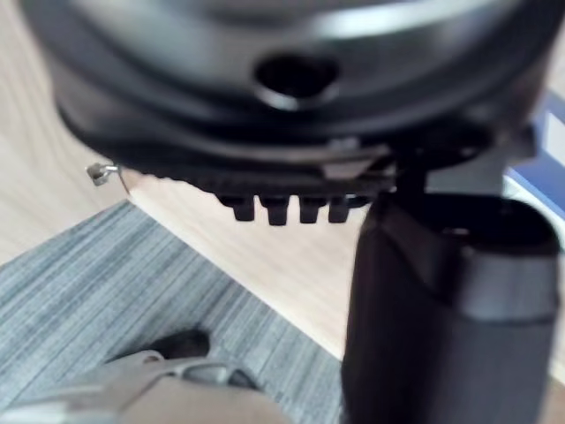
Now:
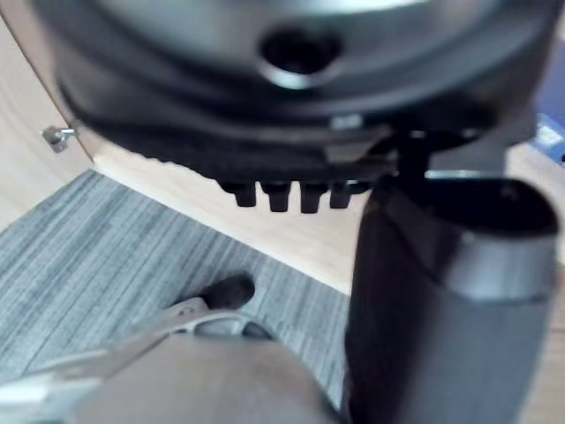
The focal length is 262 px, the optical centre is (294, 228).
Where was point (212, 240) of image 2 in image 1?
[225, 287]
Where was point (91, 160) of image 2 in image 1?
[127, 192]
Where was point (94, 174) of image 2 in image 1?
[126, 204]
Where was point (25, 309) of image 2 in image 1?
[29, 333]
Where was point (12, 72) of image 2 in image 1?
hidden
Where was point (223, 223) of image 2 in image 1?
[238, 270]
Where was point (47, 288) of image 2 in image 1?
[55, 314]
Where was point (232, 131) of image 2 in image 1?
moved
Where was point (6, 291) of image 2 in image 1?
[16, 311]
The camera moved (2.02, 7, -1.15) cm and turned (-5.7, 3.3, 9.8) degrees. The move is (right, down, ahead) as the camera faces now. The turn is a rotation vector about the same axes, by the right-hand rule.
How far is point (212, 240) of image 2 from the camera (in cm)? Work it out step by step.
Same point in image 1: (225, 287)
Lens distortion: small
Corrected for the turn = (225, 287) rotated by (5.7, -3.3, -9.8) degrees = (219, 273)
Parallax in y = 273 - 240 = 33 px
Pixels from centre = 273 - 228 = 45 px
Depth = (focal length * move down - pixels from centre * move ahead) / parallax = (262 * 7 - 45 * (-1.15)) / 33 = (1834 - (-51.75)) / 33 = 1885.75 / 33 = 57.1 cm
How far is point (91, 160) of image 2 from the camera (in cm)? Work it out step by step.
Same point in image 1: (127, 192)
Lens distortion: small
Corrected for the turn = (127, 192) rotated by (5.7, -3.3, -9.8) degrees = (96, 195)
Parallax in y = 195 - 160 = 35 px
Pixels from centre = 195 - 228 = -33 px
Depth = (focal length * move down - pixels from centre * move ahead) / parallax = (262 * 7 - (-33) * (-1.15)) / 35 = (1834 - 37.95) / 35 = 1796.05 / 35 = 51.3 cm
